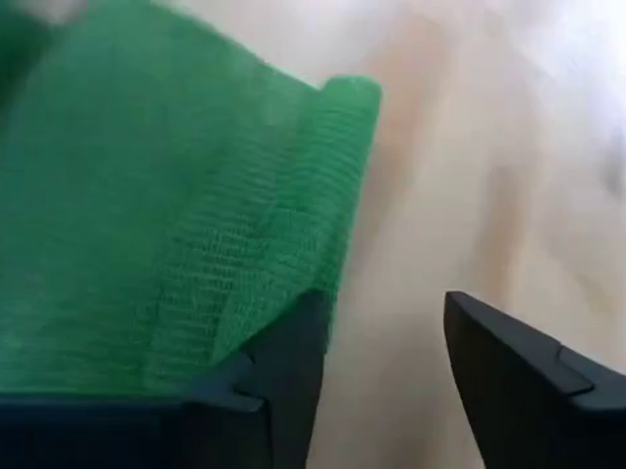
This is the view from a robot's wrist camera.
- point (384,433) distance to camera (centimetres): 10.3
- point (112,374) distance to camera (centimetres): 8.9
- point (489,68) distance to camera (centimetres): 15.3
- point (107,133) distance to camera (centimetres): 10.0
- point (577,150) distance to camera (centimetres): 15.5
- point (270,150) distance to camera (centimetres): 11.2
